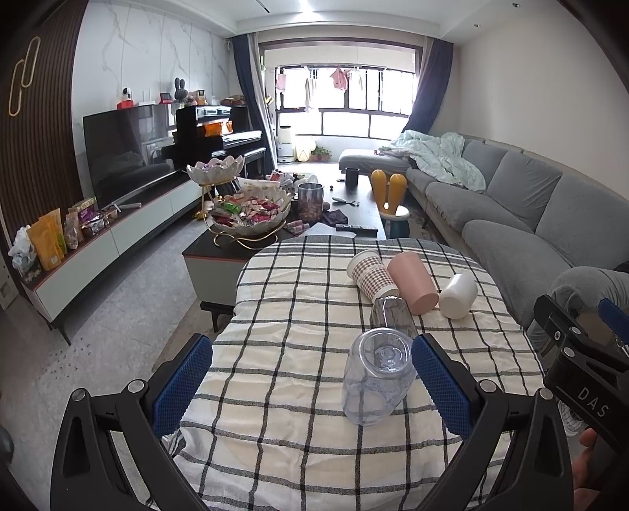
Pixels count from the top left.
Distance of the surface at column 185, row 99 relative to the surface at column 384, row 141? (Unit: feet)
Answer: 12.0 ft
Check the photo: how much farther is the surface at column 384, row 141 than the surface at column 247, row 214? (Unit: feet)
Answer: 11.0 ft
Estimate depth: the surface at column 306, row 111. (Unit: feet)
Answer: 12.5 ft
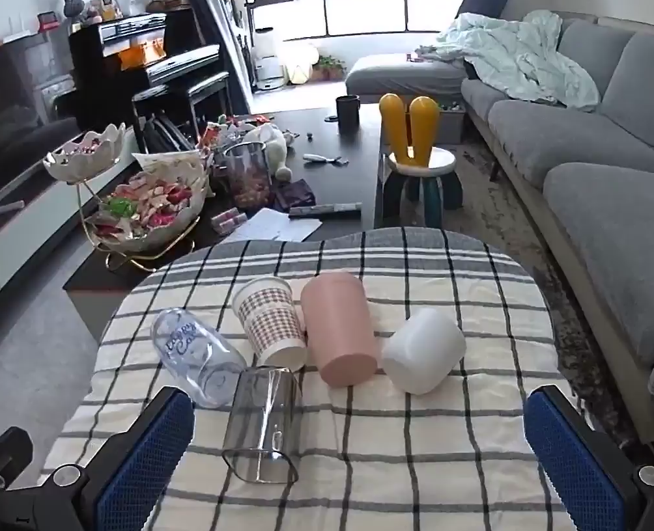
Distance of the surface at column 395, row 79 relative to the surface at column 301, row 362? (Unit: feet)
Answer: 7.5 ft
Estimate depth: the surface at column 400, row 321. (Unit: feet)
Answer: 1.5 ft
